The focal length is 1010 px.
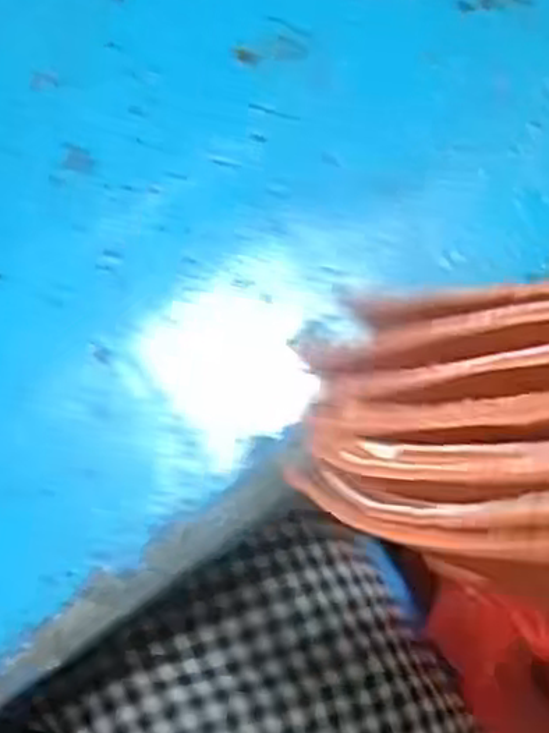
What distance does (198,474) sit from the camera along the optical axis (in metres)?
0.270

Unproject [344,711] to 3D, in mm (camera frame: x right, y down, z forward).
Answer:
(26, 130, 371)

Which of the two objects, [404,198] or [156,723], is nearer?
[404,198]

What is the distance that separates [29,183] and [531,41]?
0.493 feet

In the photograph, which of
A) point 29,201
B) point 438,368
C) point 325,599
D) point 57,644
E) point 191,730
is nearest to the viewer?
point 438,368

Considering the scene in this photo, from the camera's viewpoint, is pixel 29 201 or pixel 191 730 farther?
pixel 191 730

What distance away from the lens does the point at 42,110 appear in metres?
0.292

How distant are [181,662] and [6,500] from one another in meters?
0.130

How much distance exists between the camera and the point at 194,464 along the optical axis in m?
0.270

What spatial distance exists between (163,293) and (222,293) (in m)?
0.016

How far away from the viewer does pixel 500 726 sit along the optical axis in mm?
461

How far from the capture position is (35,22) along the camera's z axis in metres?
0.298

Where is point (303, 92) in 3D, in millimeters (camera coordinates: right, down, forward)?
(8, -77, 298)

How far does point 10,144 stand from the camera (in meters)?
0.289

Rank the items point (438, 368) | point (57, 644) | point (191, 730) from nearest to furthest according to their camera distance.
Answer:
1. point (438, 368)
2. point (57, 644)
3. point (191, 730)

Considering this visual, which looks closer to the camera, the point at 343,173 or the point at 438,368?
the point at 438,368

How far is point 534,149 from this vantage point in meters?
0.297

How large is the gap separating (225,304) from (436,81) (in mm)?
90

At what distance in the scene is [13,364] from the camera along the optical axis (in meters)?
0.275

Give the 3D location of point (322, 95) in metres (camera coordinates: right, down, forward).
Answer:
(0.014, -0.076, 0.297)

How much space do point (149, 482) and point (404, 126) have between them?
0.124 metres

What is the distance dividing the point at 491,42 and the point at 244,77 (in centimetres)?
7.3

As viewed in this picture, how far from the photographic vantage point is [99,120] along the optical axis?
29.4cm
